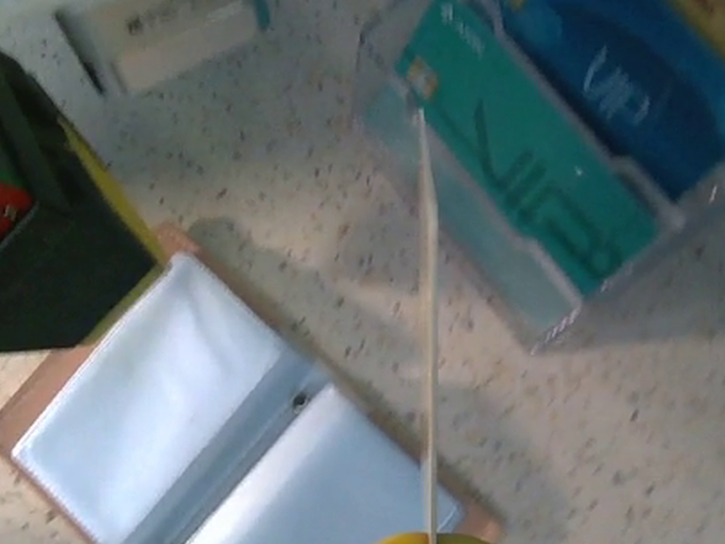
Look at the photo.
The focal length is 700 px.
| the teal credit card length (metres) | 0.09 |
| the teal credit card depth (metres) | 0.20 |
